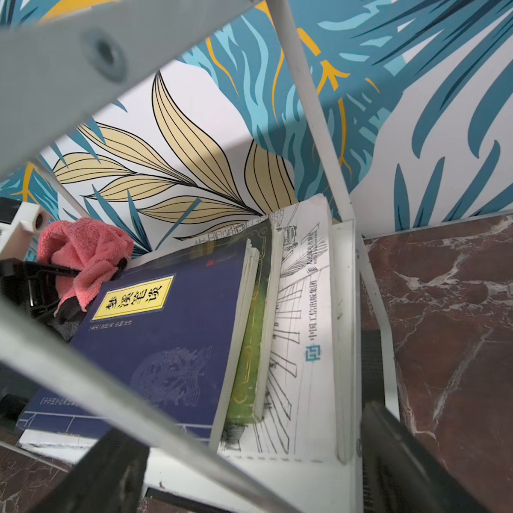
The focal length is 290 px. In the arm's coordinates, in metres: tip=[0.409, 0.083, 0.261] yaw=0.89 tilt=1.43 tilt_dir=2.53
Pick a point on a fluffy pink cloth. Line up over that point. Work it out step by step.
Fluffy pink cloth: at (86, 244)
Spot straight below the gripper: (322, 491)
Error right in the image ≈ -0.215 m
Error up in the image ≈ 0.225 m
Image right, in the arm's axes = (cos(yaw), sin(yaw)) = (cos(0.89), sin(0.89)) = (0.629, 0.777)
Image up, in the arm's axes = (-sin(yaw), cos(yaw)) = (-0.777, 0.629)
Move = error right × image right + error up × image up = -0.215 × (0.629, 0.777) + 0.225 × (-0.777, 0.629) = (-0.310, -0.026) m
Target = tip + move = (0.409, 0.083) + (-0.310, -0.026) = (0.099, 0.057) m
Length of the move = √((-0.310)² + (-0.026)²) = 0.311 m
Lined up to begin with (within 0.02 m)? 0.311 ≥ 0.02, so no
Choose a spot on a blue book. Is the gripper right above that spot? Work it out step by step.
Blue book: at (160, 332)
Spot straight below the gripper: (322, 491)
Error right in the image ≈ -0.096 m
Error up in the image ≈ 0.093 m
Image right, in the arm's axes = (cos(yaw), sin(yaw)) = (cos(0.89), sin(0.89)) = (0.629, 0.777)
Image up, in the arm's axes = (-sin(yaw), cos(yaw)) = (-0.777, 0.629)
Move = error right × image right + error up × image up = -0.096 × (0.629, 0.777) + 0.093 × (-0.777, 0.629) = (-0.133, -0.016) m
Target = tip + move = (0.409, 0.083) + (-0.133, -0.016) = (0.276, 0.067) m
Length of the move = √((-0.133)² + (-0.016)²) = 0.134 m
Lined up (within 0.02 m)? 0.134 ≥ 0.02, so no
